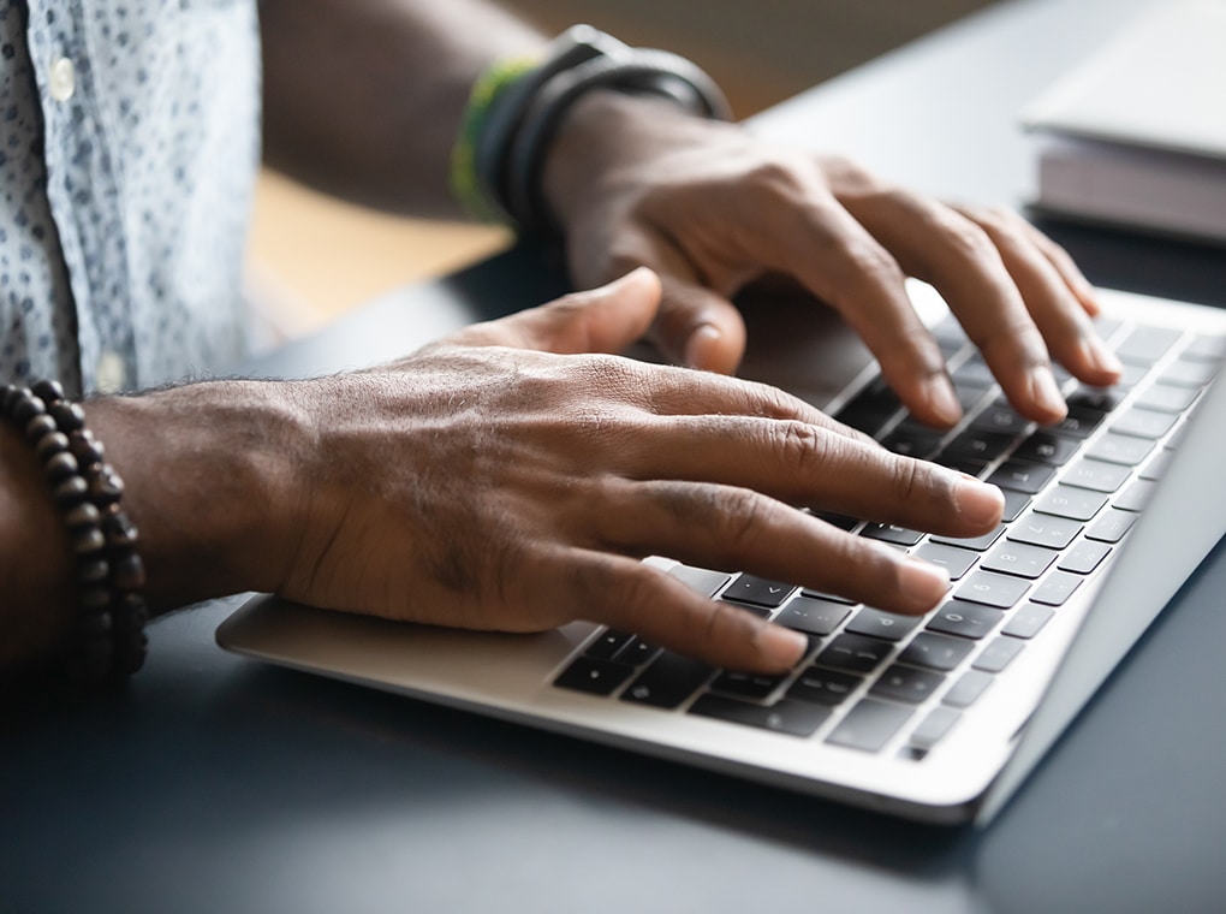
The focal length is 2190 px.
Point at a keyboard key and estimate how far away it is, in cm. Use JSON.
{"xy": [763, 716], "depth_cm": 53.4}
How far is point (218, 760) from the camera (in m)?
0.55
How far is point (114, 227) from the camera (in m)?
0.80
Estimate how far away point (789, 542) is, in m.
0.57
